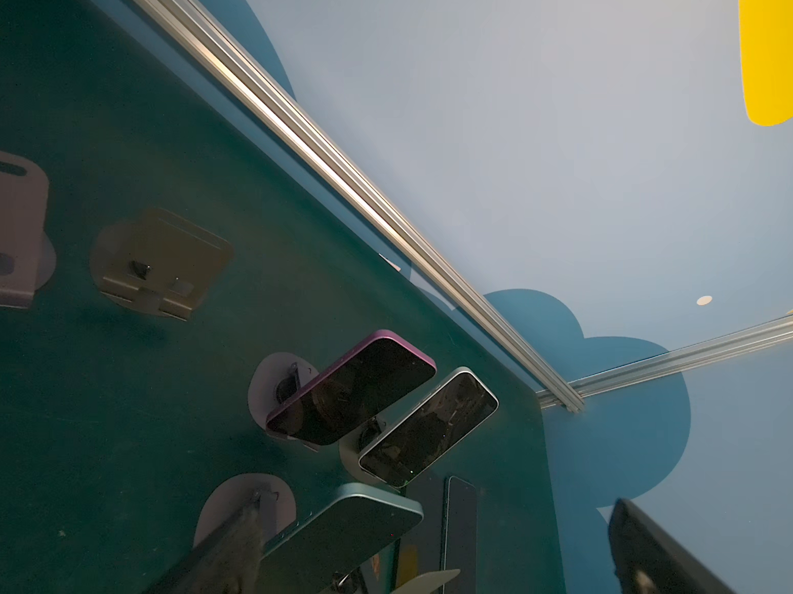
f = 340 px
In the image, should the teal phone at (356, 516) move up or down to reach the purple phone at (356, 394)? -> Up.
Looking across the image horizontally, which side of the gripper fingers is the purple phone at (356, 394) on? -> Left.
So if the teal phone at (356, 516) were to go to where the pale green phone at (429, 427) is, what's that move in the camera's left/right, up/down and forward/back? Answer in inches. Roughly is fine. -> 2 inches right / 0 inches up / 6 inches forward.
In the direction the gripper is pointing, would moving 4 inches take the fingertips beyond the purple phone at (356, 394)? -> No.
